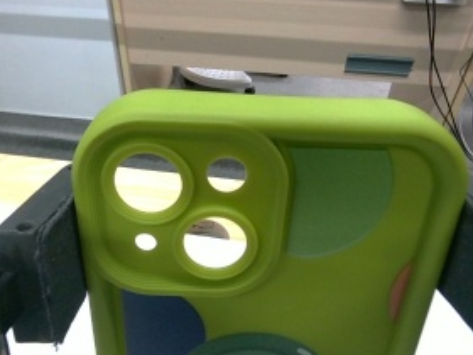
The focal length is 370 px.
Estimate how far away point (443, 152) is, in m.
0.070
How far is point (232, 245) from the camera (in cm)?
28.4
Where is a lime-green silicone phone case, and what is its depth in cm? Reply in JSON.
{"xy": [343, 207], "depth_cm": 7.7}
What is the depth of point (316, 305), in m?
0.085
